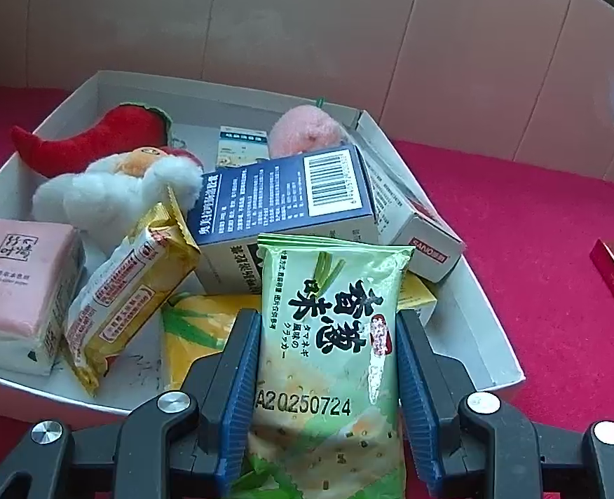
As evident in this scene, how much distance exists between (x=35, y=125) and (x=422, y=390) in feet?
1.231

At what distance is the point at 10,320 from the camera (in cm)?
13.8

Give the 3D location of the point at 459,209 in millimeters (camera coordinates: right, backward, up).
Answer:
(135, -365, 35)

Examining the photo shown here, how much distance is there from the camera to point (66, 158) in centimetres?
22.3

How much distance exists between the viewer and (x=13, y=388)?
0.111m

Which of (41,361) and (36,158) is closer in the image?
(41,361)

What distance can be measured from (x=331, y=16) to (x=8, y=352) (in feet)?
1.281

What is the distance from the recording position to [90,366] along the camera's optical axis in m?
0.150

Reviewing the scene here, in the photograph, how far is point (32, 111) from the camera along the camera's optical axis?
0.331 m

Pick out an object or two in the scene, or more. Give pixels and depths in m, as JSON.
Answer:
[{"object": "blue carton", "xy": [282, 212], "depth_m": 0.174}, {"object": "red plush chili", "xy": [85, 145], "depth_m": 0.234}, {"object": "white plush toy", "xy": [113, 190], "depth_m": 0.171}, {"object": "pink tissue pack", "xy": [12, 296], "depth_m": 0.145}, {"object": "white box", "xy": [478, 317], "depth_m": 0.202}, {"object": "green cracker packet", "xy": [324, 380], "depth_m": 0.106}]

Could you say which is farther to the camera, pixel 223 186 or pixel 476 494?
pixel 223 186

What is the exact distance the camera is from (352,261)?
12.3 cm

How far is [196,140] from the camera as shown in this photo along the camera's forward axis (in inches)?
13.78

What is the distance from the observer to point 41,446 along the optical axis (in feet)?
0.213

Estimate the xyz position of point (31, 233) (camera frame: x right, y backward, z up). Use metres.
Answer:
(-0.131, -0.175, 0.005)

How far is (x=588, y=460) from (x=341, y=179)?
0.146m

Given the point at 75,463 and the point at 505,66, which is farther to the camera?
the point at 505,66

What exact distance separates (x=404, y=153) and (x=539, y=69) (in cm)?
21.2
